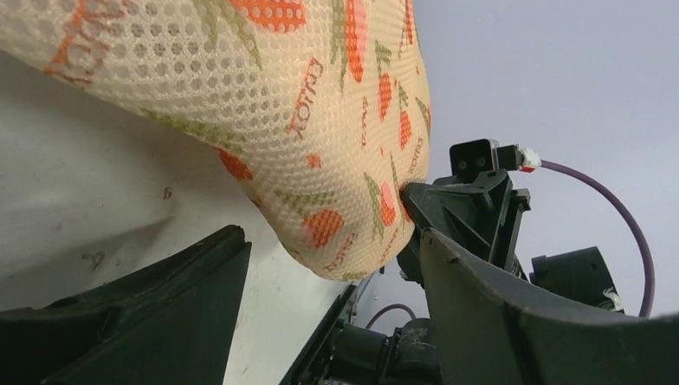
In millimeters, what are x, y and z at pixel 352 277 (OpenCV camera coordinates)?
(6, 39, 174)

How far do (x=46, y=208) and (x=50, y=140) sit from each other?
0.065 feet

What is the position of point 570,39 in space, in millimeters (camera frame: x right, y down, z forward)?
(337, -223, 535)

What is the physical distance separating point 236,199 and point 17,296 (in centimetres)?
10.7

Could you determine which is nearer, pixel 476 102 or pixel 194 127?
pixel 194 127

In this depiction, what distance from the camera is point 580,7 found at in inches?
20.58

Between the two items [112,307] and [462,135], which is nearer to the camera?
[112,307]

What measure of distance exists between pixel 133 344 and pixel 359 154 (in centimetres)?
8.9

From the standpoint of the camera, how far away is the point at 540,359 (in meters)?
0.055

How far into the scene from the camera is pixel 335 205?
0.133 metres

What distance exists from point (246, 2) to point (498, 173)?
0.262m

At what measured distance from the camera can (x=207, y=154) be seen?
17.4 cm

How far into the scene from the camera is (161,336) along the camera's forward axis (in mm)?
81

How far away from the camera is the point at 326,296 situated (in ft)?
1.320

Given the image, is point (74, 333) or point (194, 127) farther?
point (194, 127)

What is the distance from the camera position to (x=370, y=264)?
17.8cm

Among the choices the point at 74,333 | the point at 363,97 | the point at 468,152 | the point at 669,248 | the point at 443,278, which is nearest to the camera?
the point at 74,333

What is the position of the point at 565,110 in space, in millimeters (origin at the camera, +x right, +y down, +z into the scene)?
(343, -124, 557)

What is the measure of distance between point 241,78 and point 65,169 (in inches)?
2.73

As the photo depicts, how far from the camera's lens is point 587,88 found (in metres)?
0.541

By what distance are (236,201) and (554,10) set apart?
0.563 m

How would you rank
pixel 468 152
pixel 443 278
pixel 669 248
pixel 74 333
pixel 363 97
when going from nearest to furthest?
1. pixel 74 333
2. pixel 443 278
3. pixel 363 97
4. pixel 468 152
5. pixel 669 248

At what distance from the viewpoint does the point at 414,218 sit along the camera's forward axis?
22.4 centimetres
